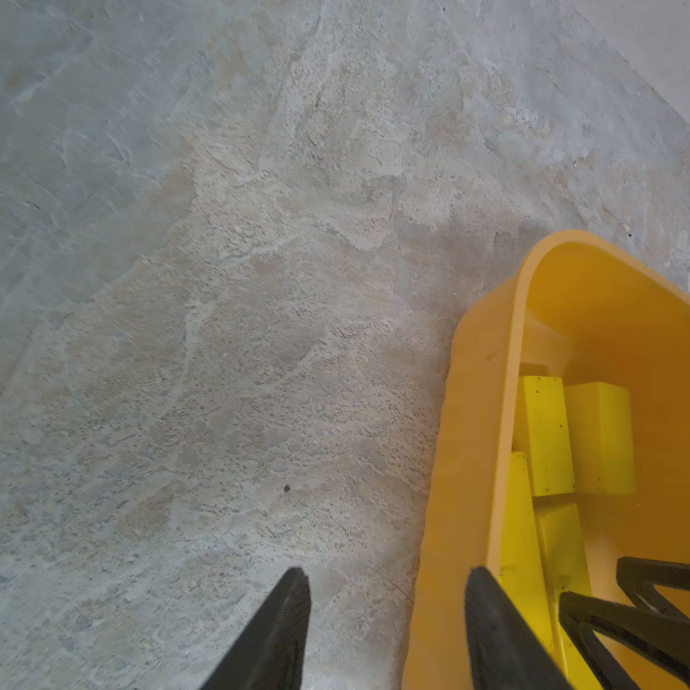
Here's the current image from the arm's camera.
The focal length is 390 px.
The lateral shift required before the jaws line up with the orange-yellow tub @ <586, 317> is 4.6 in to the right.
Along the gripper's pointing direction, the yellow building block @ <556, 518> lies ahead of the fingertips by 3.1 in.
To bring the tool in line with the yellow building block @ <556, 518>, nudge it right.
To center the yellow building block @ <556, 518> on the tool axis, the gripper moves 3.4 in to the right and 2.7 in down.
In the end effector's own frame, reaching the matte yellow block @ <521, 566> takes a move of 2.4 in to the right, 2.8 in down and 2.2 in forward.
